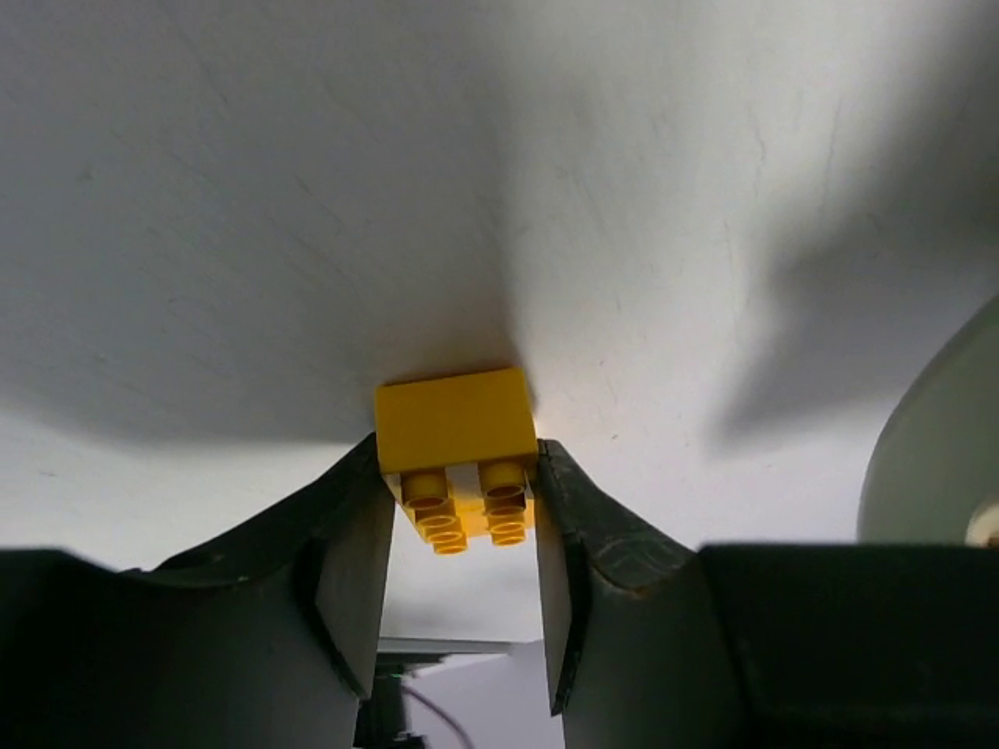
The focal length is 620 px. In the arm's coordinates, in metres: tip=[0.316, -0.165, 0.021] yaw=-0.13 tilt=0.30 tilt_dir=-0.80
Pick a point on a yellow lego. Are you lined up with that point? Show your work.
Yellow lego: pixel (456, 436)
Where the gripper would land: (465, 449)
Offset right in the picture ≈ -0.002 m
Offset up in the picture ≈ 0.025 m
Picture right, in the arm's axes = (cos(yaw), sin(yaw)) = (cos(-0.13), sin(-0.13)) = (0.992, -0.130)
Picture up, in the arm's axes = (-sin(yaw), cos(yaw)) = (0.130, 0.992)
Move = offset right * picture right + offset up * picture up = -0.002 * (0.992, -0.130) + 0.025 * (0.130, 0.992) = (0.001, 0.025) m
Target = tip + move = (0.316, -0.165) + (0.001, 0.025) = (0.317, -0.140) m
Distance to move = sqrt(0.001^2 + 0.025^2) = 0.025 m
Lined up (within 0.02 m)? 0.025 >= 0.02, so no
